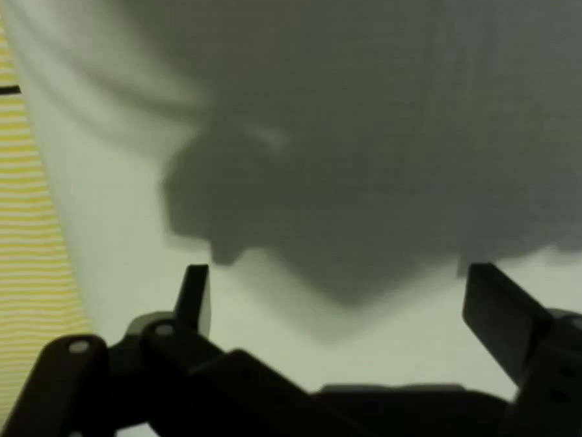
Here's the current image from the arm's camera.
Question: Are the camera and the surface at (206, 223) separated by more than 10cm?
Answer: Yes

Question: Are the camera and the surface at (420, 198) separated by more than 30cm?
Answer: No

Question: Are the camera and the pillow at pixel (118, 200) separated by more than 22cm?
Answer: No

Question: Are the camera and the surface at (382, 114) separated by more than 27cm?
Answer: No

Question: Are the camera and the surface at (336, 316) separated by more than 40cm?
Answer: No

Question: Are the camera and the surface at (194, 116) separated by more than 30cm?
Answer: No

